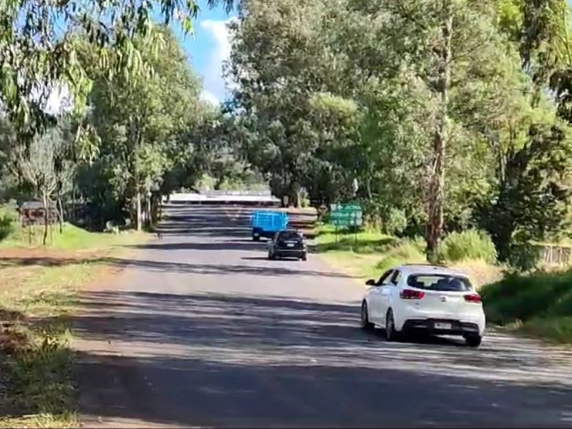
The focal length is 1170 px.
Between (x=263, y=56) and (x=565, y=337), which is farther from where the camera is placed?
(x=263, y=56)

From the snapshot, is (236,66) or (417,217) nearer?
(417,217)

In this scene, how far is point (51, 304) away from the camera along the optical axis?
96.5 feet

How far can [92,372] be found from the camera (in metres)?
17.3

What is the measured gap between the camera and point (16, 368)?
1772 cm

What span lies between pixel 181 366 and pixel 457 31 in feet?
88.6

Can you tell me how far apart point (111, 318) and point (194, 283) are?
41.1ft

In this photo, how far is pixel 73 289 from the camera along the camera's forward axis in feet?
114

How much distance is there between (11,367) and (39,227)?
51.1 meters

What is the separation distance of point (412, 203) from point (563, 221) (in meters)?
8.92

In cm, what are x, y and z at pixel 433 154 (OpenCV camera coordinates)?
(545, -220, 4312)

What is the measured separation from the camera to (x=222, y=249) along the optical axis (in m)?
62.9

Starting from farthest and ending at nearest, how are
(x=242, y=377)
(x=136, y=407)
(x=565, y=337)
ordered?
(x=565, y=337) > (x=242, y=377) > (x=136, y=407)

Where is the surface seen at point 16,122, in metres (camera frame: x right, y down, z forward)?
(-3.80, -1.29, 16.44)

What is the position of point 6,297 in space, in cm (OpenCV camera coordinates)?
(-756, 225, 3161)

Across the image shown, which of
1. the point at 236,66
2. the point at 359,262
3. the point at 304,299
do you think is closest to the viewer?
the point at 304,299

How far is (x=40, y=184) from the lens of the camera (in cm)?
5834

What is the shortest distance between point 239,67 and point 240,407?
212 feet

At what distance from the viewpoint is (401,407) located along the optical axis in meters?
14.1

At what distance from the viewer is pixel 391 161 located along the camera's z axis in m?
44.2

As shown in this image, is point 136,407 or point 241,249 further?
point 241,249

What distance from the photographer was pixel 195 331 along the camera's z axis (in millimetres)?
24094

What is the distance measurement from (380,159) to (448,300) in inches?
922
